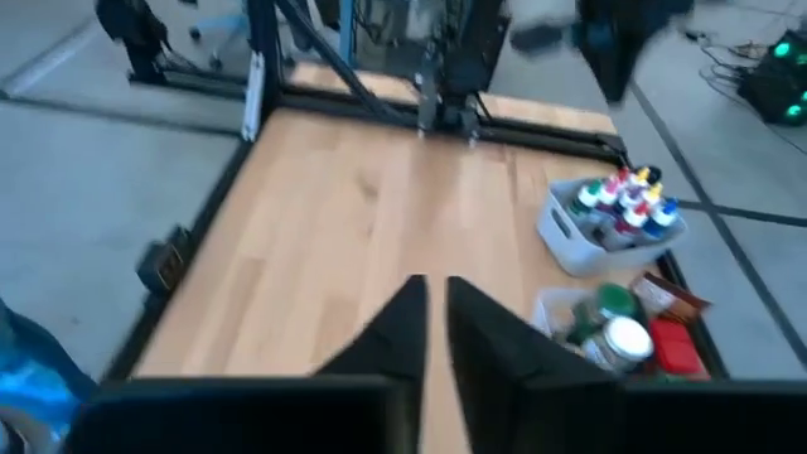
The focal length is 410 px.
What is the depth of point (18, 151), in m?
1.767
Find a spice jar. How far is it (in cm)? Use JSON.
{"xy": [618, 347], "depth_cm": 44.5}
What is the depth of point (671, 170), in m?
2.348
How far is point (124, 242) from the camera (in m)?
1.534
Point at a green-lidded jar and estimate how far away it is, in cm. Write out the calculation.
Position in the image: (612, 303)
Edges: (574, 323), (630, 294)
Size in pixels = √((630 - 574)² + (323 - 294)²) = 63 px
True size ≈ 7.4 cm
Depth = focal length · true size / size in pixels = 410 · 7.4 / 63 = 48.2 cm
